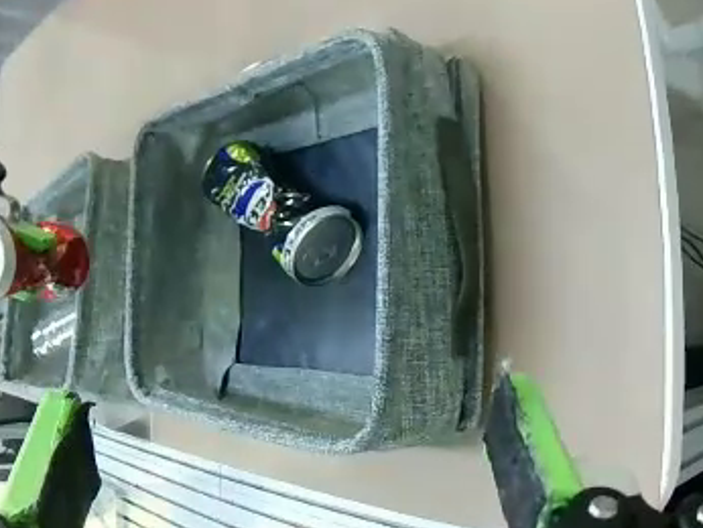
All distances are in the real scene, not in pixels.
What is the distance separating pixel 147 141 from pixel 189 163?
0.046m

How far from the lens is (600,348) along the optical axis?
1.176 feet

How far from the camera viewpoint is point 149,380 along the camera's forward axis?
0.562m

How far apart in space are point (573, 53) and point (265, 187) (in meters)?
0.229

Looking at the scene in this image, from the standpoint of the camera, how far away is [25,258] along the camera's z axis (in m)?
0.378

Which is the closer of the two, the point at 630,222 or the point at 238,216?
the point at 630,222

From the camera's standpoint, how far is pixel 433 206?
383 millimetres

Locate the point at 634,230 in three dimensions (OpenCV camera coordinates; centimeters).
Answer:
(14.0, -1.4, 34.6)

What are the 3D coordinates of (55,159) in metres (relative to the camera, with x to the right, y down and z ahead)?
(-0.413, -0.144, 0.966)

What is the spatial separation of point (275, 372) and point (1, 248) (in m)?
0.248

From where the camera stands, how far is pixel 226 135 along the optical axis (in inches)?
23.04

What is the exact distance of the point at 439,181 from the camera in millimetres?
388

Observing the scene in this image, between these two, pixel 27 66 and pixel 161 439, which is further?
pixel 27 66

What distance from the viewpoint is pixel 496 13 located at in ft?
1.347

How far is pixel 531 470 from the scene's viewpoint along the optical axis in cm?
13.0

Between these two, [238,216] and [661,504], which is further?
[238,216]

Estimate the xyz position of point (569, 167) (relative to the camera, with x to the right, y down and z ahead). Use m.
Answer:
(0.116, -0.049, 0.374)

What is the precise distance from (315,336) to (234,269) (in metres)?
0.117

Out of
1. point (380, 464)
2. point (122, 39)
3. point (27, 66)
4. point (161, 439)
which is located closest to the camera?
point (380, 464)

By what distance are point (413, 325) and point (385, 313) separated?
2.1 centimetres

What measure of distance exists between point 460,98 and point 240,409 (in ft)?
0.835

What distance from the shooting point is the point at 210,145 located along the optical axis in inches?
23.41

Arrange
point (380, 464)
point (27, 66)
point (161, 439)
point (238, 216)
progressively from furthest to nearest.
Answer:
1. point (27, 66)
2. point (161, 439)
3. point (238, 216)
4. point (380, 464)
